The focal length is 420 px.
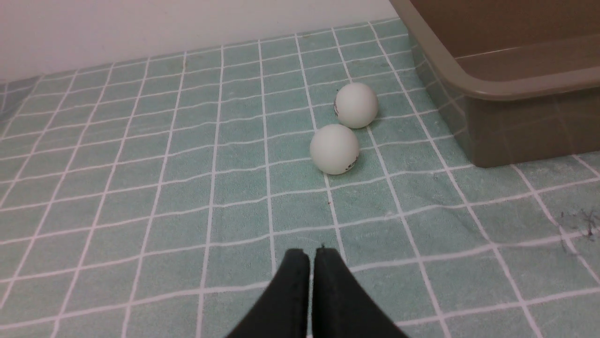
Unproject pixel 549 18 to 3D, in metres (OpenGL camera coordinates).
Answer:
(0.256, 0.161, -0.439)

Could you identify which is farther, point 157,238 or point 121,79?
point 121,79

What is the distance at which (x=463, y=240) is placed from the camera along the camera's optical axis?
27.9 cm

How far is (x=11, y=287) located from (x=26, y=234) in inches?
2.02

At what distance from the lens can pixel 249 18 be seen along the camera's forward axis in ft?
1.755

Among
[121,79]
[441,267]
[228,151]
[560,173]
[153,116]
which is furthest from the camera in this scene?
[121,79]

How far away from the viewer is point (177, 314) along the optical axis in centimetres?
26.4

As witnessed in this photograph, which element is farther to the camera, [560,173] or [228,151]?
[228,151]

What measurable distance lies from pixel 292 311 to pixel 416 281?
0.645ft

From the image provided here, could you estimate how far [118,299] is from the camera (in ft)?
0.908

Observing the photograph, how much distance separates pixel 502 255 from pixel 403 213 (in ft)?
0.222

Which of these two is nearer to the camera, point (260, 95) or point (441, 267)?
point (441, 267)

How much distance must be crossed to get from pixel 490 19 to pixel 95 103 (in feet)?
1.417

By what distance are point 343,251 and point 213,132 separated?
192 mm

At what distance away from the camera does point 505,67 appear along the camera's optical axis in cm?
41.9

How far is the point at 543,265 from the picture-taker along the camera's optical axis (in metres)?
0.258

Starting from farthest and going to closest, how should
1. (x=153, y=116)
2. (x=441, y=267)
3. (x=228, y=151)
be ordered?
(x=153, y=116) > (x=228, y=151) > (x=441, y=267)

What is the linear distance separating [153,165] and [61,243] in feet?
0.320

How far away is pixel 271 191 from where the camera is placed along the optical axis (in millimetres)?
335

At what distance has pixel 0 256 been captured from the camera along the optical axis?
31.6 centimetres

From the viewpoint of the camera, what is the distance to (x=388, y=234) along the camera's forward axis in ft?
0.950

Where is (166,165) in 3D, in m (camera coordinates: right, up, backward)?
(-0.120, 0.007, -0.376)

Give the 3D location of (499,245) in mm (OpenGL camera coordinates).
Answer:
(127, -46, -273)
